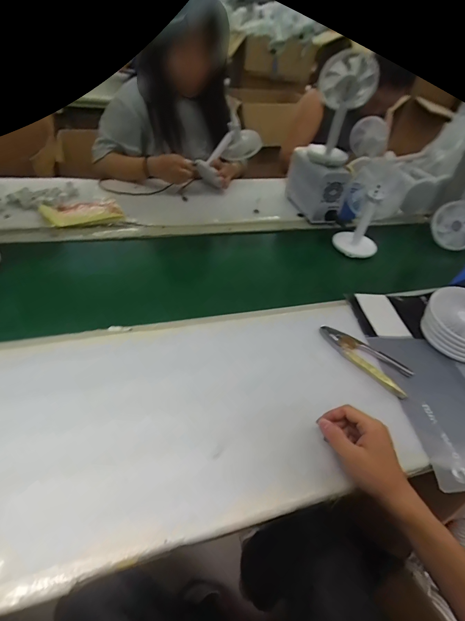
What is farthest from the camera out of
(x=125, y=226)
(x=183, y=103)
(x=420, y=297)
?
(x=183, y=103)

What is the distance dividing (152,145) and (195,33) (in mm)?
314

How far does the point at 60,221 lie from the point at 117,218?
0.418 feet

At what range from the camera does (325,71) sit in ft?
2.756

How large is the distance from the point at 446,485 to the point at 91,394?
49.4 cm

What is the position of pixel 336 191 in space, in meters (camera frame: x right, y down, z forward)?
(0.287, -0.330, 0.918)

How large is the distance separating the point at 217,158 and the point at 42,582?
100.6 cm

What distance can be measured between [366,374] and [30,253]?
781 millimetres

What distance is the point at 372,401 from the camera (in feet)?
1.699

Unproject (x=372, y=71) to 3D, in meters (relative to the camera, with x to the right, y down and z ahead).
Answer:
(0.321, -0.548, 0.760)

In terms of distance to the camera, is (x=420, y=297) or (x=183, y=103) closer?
(x=420, y=297)

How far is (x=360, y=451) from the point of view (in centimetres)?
39.3

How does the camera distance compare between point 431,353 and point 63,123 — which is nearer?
point 431,353

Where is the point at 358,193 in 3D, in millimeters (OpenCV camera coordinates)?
(313, -291, 825)

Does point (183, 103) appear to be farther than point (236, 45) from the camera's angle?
No

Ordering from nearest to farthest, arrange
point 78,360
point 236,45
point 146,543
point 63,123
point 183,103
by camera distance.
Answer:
point 146,543 → point 78,360 → point 183,103 → point 63,123 → point 236,45

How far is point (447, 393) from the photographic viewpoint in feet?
1.733

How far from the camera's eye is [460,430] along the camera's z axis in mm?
492

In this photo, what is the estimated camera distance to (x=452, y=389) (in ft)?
1.766

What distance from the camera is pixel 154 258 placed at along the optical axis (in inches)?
34.04

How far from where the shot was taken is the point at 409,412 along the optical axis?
0.503m

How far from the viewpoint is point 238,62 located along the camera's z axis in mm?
2398

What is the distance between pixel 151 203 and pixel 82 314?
398 mm
